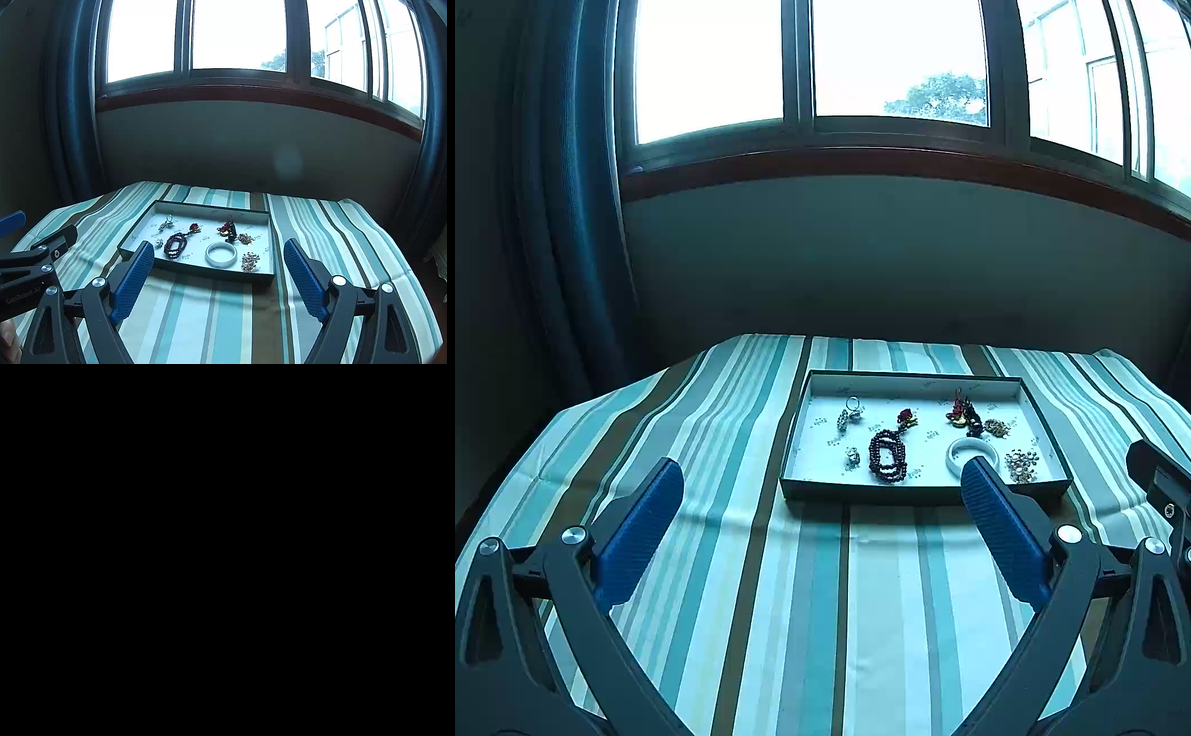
Prompt: Distance of the spot at (82, 206) from camera < 40 centimeters?
Response: no

Prompt: Along the viewing direction, how far away is the spot at (191, 231)? Reply in plain English.
Response: 44.7 centimeters.

Prompt: How far do you reckon the spot at (191, 231) is from the spot at (255, 233)? Reply in plain English.
Response: It comes to 15.8 centimeters.

Prompt: Find the difference in distance from the camera, the spot at (135, 206) versus the spot at (255, 233). Reply in plain English.
Response: Estimated 12.2 centimeters.

Prompt: When you look at this picture and think about how far things are from the camera, which would you say is nearer, the spot at (151, 175) or the spot at (375, 251)? Reply in plain English.
Response: The spot at (375, 251) sits closer.

